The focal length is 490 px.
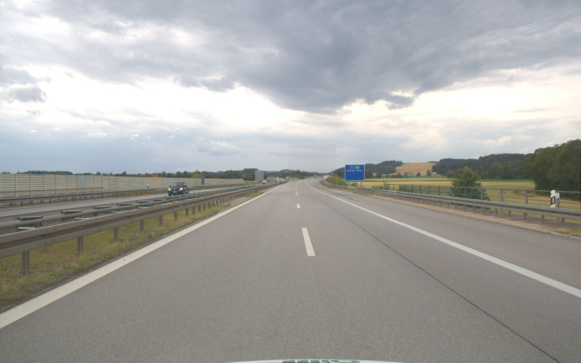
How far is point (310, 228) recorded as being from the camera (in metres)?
15.9

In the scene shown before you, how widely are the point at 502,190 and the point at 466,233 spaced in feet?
30.6

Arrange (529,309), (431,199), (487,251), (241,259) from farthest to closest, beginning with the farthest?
1. (431,199)
2. (487,251)
3. (241,259)
4. (529,309)

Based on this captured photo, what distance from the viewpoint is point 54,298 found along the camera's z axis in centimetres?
631

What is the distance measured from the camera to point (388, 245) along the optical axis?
11904mm

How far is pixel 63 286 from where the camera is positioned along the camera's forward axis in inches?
277

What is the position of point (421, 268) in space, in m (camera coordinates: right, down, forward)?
(2.28, 1.55, 8.86)

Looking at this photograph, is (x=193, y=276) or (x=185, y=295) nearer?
(x=185, y=295)

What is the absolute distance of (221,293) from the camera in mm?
6669

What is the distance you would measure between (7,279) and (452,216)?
1911 centimetres

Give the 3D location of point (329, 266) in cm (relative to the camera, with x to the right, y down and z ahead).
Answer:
(63, 152, 887)

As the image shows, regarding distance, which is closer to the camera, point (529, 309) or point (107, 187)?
point (529, 309)

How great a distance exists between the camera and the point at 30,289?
6.72 metres

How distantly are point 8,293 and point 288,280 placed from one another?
381 centimetres

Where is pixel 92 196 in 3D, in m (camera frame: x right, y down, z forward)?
(-18.63, 1.54, 44.91)

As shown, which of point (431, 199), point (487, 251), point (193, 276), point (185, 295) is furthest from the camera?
point (431, 199)

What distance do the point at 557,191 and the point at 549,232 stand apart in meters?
3.53

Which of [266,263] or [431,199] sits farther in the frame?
[431,199]

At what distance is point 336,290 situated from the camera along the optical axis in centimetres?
689

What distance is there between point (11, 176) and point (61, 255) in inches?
1151

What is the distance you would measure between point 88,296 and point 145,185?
64223 millimetres

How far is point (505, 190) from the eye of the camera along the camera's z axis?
2299 cm

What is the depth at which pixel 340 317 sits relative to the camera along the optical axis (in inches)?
221
